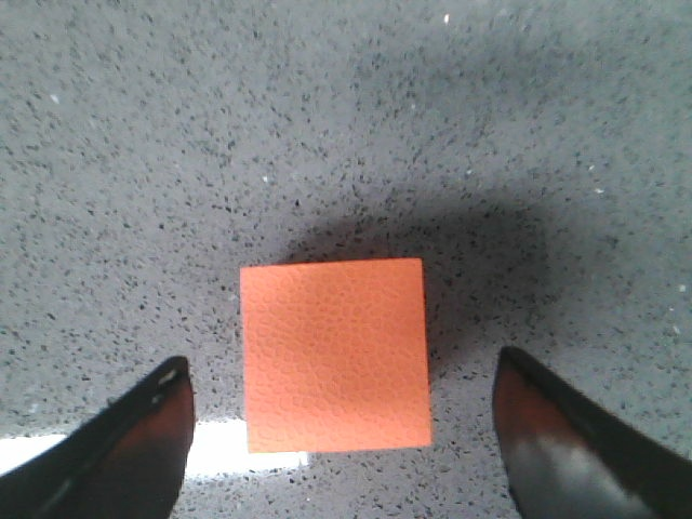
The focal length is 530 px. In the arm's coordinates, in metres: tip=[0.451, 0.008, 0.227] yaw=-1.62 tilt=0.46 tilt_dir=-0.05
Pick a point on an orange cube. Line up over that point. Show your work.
Orange cube: pixel (335, 332)
Going straight down, the gripper lands at: (355, 363)
Error right in the picture: about -0.006 m
Error up in the picture: about 0.010 m
Picture right, in the arm's axes = (cos(yaw), sin(yaw)) = (cos(-1.62), sin(-1.62)) = (-0.049, -0.999)
Picture up, in the arm's axes = (-sin(yaw), cos(yaw)) = (0.999, -0.049)
Move = error right * picture right + error up * picture up = -0.006 * (-0.049, -0.999) + 0.010 * (0.999, -0.049) = (0.010, 0.006) m
Target = tip + move = (0.451, 0.008) + (0.010, 0.006) = (0.461, 0.014) m
Length of the move = sqrt(0.010^2 + 0.006^2) = 0.012 m
Lined up already (within 0.02 m)? 0.012 < 0.02, so yes
